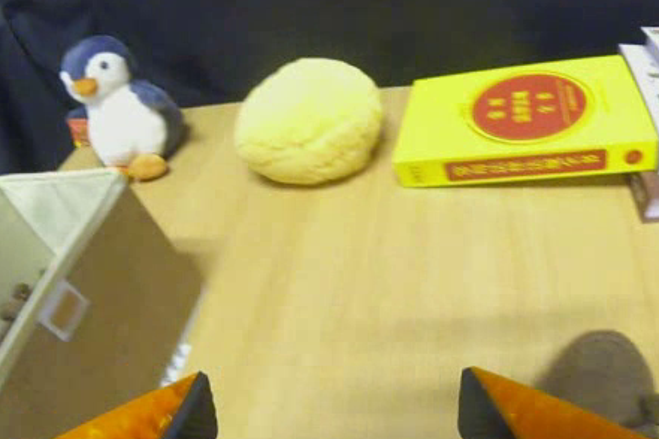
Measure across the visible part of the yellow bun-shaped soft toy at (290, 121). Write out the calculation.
Real size ≈ 16.1 cm
Edges: (236, 121), (381, 121)
Apparent size = 381 - 236 = 145 px
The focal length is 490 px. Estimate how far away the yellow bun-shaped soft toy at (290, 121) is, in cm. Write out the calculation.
Depth = focal length × real size / apparent size = 490 × 16.1 / 145 = 54.4 cm
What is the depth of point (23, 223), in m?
0.47
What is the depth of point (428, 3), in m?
0.66
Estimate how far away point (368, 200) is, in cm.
52.5
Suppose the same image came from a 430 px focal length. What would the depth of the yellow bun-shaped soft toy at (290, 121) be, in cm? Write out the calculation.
Depth = focal length × real size / apparent size = 430 × 16.1 / 145 = 47.7 cm
